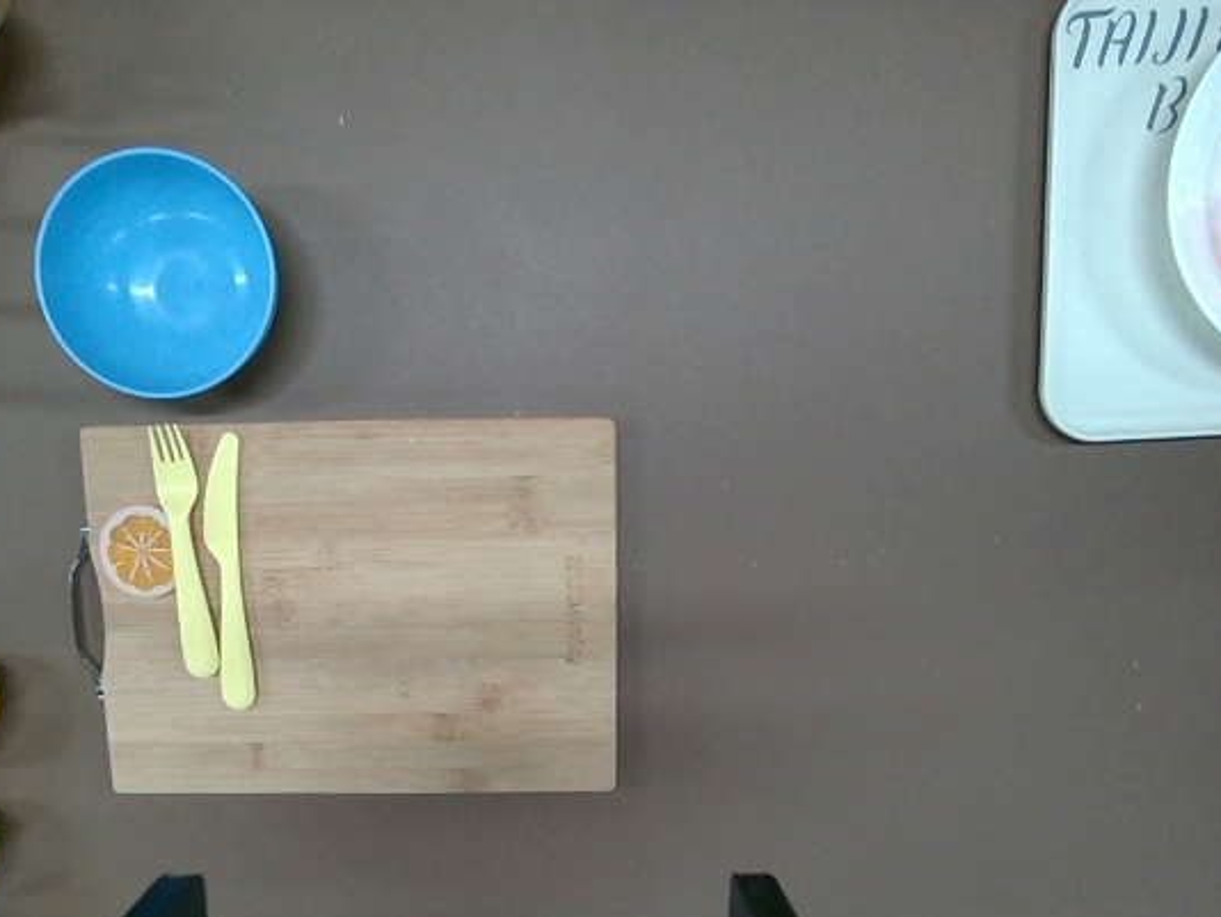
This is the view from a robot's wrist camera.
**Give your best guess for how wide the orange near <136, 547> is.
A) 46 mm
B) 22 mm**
A

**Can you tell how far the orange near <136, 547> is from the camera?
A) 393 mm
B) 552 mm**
B

